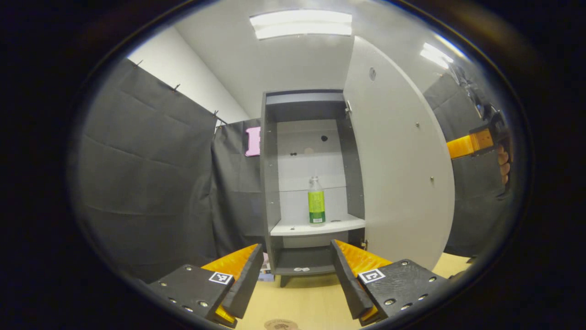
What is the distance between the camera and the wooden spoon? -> not in the image
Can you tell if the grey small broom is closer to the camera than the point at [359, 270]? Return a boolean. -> can't see any grey small broom
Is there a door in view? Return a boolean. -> true
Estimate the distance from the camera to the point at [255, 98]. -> ~277.1 cm
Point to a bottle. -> [316, 201]
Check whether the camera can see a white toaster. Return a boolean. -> false
